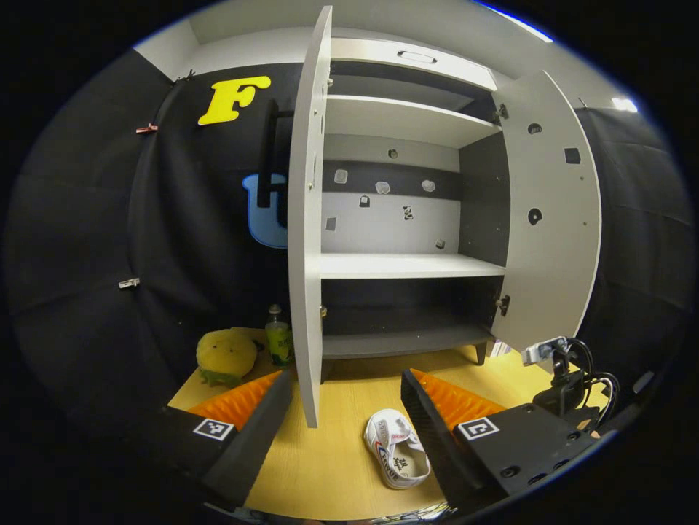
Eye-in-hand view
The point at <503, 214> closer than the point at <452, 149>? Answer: yes
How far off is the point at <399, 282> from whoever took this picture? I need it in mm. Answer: 780 mm
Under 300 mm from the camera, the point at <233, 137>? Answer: no
